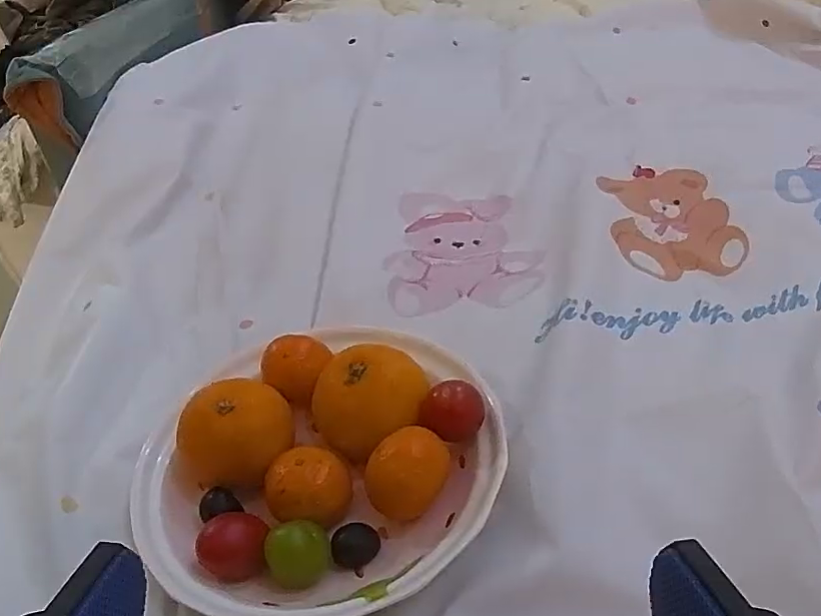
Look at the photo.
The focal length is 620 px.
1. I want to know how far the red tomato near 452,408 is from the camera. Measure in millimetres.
The red tomato near 452,408 sits 296 mm from the camera.
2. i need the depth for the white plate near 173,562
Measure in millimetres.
From the viewpoint of this photo, the white plate near 173,562 is 276 mm away.
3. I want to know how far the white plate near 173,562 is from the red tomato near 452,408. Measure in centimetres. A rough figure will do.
The real-world distance between the white plate near 173,562 and the red tomato near 452,408 is approximately 16 cm.
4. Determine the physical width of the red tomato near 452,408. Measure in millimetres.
The red tomato near 452,408 has a width of 30 mm.
